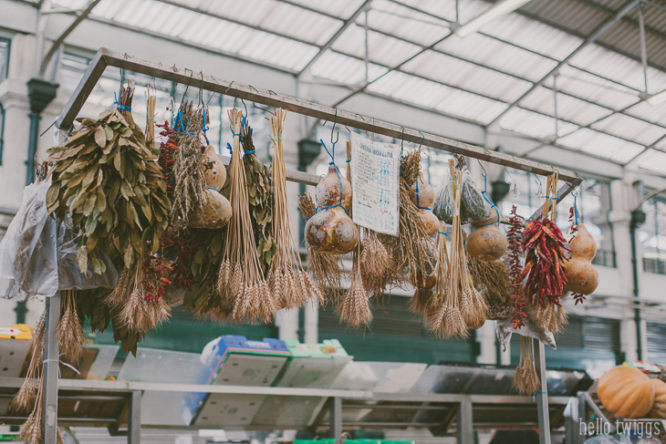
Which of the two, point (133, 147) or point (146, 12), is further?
point (146, 12)

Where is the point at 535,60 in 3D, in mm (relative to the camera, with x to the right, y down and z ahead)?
(3324, -2644, 10055)

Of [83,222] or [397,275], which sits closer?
[83,222]

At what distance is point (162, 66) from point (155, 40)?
20.0ft

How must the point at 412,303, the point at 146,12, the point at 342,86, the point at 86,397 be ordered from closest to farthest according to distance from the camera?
1. the point at 412,303
2. the point at 86,397
3. the point at 146,12
4. the point at 342,86

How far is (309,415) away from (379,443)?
0.96 m

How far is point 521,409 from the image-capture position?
636 cm

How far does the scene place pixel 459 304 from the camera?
9.86 feet

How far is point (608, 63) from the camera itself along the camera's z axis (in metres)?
10.5

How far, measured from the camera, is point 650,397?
579cm

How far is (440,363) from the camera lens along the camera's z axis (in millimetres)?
5898

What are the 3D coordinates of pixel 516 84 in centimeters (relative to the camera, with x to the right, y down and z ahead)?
(312, -234, 1041)

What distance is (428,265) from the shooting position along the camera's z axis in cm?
309

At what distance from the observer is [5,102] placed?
6977 mm

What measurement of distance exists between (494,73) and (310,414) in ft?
23.2

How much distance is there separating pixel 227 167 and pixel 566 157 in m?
10.9

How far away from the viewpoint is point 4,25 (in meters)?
6.94

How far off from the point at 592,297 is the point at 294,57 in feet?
23.0

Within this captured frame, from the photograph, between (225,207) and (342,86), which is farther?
(342,86)

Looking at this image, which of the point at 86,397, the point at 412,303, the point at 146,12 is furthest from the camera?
the point at 146,12

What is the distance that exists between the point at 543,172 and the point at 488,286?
2.36 feet

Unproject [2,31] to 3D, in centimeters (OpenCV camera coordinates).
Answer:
(-378, -218, 701)

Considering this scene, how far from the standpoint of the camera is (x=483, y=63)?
32.1ft
